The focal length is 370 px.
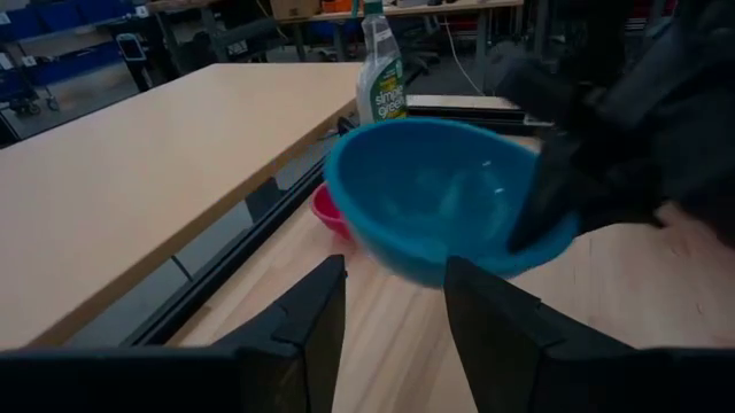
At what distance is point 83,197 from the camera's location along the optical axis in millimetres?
617

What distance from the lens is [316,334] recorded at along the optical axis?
0.06 meters

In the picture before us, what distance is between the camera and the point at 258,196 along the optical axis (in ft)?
1.96

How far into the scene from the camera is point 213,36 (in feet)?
10.35

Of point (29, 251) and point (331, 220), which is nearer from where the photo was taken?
point (331, 220)

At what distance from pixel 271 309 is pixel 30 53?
194.11 inches

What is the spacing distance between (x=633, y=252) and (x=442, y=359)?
24.7cm

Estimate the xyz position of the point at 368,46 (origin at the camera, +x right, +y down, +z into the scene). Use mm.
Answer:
(-3, -266, 602)

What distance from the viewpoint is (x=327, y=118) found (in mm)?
744

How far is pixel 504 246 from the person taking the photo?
24.5 centimetres

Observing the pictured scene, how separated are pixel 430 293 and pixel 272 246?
226 millimetres

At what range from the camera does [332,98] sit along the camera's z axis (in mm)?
827

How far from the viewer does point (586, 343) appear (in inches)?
2.35

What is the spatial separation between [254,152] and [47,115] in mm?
4225

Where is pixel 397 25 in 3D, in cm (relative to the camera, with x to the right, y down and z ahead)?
(24.6, -161.8, 325.0)

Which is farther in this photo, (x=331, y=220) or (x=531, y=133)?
(x=531, y=133)

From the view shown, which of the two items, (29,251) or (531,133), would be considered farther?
(531,133)

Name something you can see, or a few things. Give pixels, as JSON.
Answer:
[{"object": "blue bowl", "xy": [442, 201]}]
